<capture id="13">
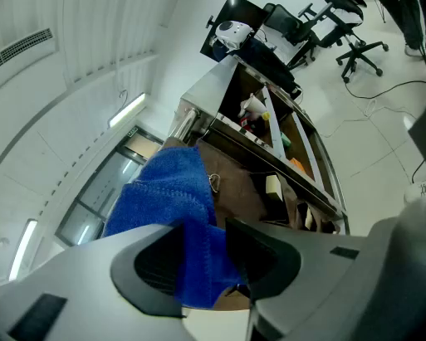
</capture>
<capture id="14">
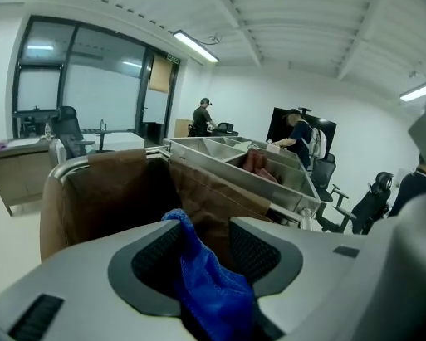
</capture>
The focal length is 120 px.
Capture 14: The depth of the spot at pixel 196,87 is 3.21 meters.
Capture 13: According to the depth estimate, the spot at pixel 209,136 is 0.26 meters from the camera.
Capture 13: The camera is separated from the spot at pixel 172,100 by 3.25 meters.
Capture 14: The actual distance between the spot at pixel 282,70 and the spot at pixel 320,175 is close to 2.56 meters.
